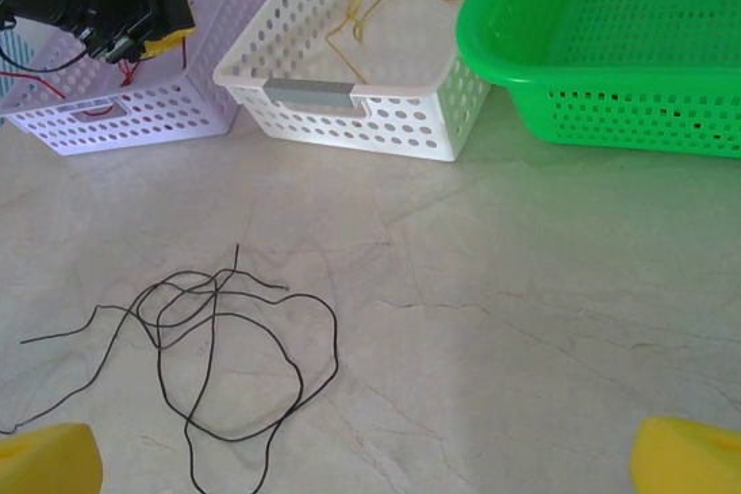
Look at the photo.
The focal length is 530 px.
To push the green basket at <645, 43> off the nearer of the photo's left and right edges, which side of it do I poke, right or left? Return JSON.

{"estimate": "left"}

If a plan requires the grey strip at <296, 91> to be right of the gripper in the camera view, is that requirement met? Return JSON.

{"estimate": "no"}

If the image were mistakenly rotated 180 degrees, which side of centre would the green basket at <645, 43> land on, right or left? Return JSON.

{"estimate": "left"}

